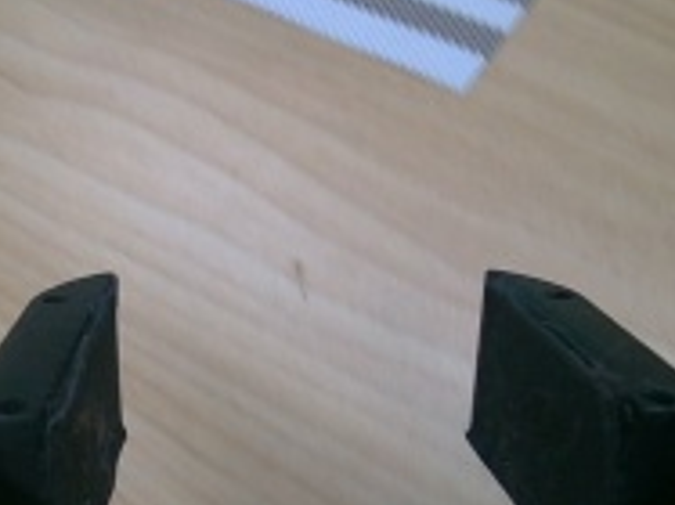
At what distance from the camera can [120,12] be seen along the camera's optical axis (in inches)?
8.83

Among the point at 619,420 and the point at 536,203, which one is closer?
the point at 619,420

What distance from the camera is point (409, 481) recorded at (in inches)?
6.11

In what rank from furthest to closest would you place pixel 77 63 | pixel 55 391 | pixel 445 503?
1. pixel 77 63
2. pixel 445 503
3. pixel 55 391

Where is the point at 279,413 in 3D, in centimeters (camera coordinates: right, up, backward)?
(-1.2, -3.3, -16.2)

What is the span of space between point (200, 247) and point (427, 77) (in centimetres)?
7.6

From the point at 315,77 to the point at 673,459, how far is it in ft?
0.52

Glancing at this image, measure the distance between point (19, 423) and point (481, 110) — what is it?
162 millimetres

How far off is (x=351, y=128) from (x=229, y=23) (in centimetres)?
5.1

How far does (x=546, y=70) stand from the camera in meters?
0.21

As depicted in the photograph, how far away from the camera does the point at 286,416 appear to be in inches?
6.36

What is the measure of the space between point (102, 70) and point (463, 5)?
0.333 feet

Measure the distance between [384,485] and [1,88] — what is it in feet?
0.48

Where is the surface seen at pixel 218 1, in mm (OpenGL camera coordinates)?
(-35, 72, -226)

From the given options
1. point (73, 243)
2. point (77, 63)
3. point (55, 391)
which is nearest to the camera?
point (55, 391)

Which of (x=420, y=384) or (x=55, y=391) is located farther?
(x=420, y=384)

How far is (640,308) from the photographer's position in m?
0.18

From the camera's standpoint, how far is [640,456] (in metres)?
0.07

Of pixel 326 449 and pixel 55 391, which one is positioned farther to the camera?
pixel 326 449

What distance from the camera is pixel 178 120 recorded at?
0.20m

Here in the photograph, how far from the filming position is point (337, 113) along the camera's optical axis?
204 millimetres

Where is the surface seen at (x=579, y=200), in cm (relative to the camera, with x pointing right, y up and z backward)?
(5.5, 1.2, -19.2)

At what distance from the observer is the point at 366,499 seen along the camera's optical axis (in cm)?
15.3
